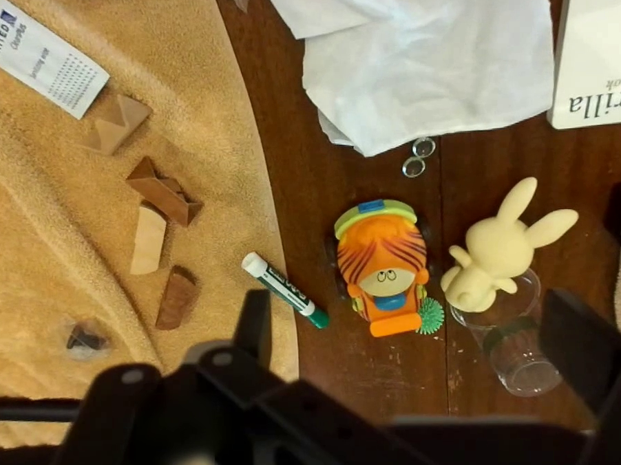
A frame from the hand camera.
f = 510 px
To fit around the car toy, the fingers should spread 7.3 cm.
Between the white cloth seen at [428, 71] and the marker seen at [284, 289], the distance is 23.5 cm.
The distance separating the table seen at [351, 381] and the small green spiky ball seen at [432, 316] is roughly 15.1 cm.
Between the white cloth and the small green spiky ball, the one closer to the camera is the white cloth.
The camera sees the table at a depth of 59.7 cm.
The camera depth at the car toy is 42.1 cm.
